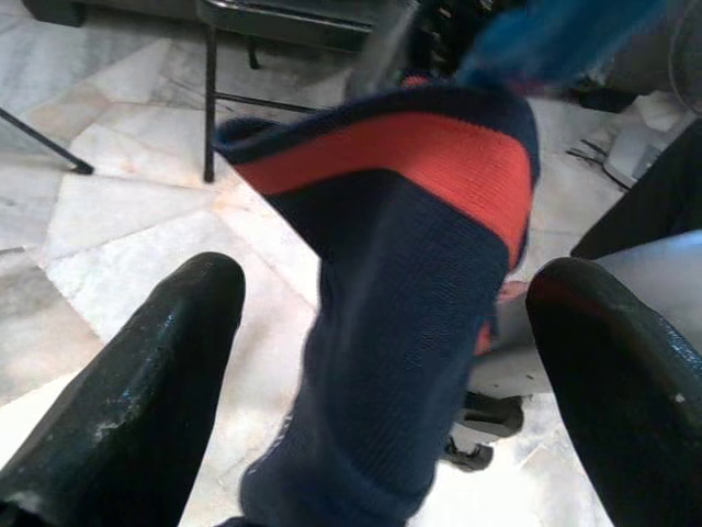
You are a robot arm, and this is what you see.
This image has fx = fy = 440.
- What depth would a depth sensor at the camera report for the surface at x=258, y=334 in cm? Round it.
- The scene depth at the surface at x=258, y=334 is 81 centimetres.
- Depth estimate for the surface at x=17, y=260, please. In cm, please. Round it.
- From the lens, the surface at x=17, y=260 is about 80 centimetres away.
- Tell me which of the surface at x=104, y=227 and the surface at x=606, y=434 is more distant from the lens.
- Of the two, the surface at x=104, y=227 and the surface at x=606, y=434, the farther is the surface at x=104, y=227.
- Quick check: how far is the surface at x=17, y=260 from the surface at x=592, y=328 in cm? Round it.
- The surface at x=17, y=260 and the surface at x=592, y=328 sit about 98 centimetres from each other.
- For this image, determine the depth of the surface at x=491, y=204. In cm, please. Round it.
- Judging by eye, the surface at x=491, y=204 is 8 centimetres from the camera.
- Say how far the surface at x=634, y=396 is from the surface at x=258, y=334. In cm, please. Round it.
- The direct distance between the surface at x=634, y=396 and the surface at x=258, y=334 works out to 78 centimetres.
- Depth of the surface at x=592, y=328 from the viewer in cm? Round it.
- Seen from the camera, the surface at x=592, y=328 lies at a depth of 8 centimetres.
- For this image, determine the depth of the surface at x=634, y=396. In cm, please. Round it.
- Relative to the camera, the surface at x=634, y=396 sits at a depth of 7 centimetres.
